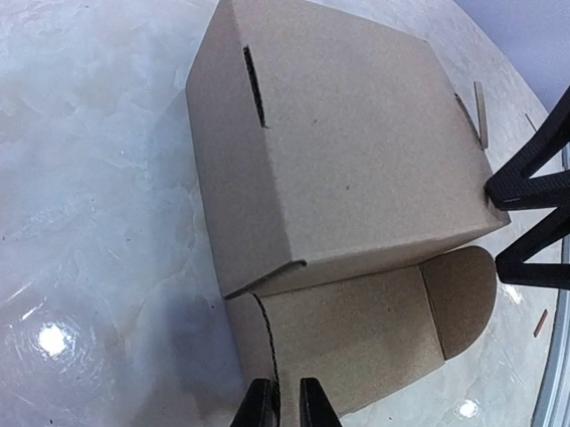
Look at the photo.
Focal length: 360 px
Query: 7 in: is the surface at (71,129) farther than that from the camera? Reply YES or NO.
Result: NO
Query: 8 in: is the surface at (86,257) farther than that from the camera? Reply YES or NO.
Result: NO
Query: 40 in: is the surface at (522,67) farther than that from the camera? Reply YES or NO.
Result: NO
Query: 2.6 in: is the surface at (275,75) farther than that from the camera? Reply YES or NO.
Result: YES
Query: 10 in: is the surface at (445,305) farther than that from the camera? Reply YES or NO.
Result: NO
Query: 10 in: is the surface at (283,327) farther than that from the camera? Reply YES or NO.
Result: NO
